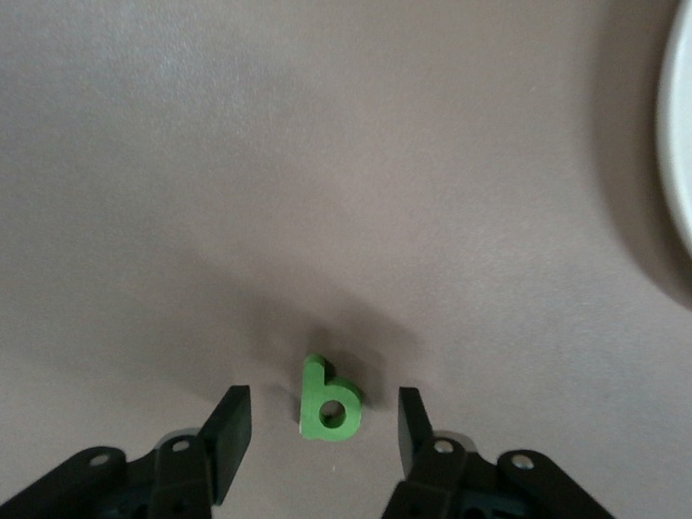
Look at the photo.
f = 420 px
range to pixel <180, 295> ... 16.1 cm
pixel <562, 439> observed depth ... 17.2 cm
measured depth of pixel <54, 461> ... 17.2 cm
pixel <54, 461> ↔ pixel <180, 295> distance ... 9.0 cm
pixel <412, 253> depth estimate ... 15.9 cm
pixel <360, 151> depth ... 15.3 cm
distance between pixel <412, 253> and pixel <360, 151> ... 4.2 cm
